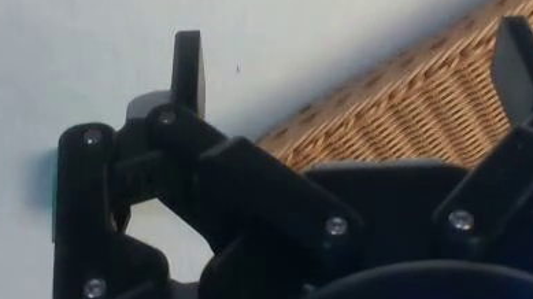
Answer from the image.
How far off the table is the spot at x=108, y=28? It's 0.0 cm up.
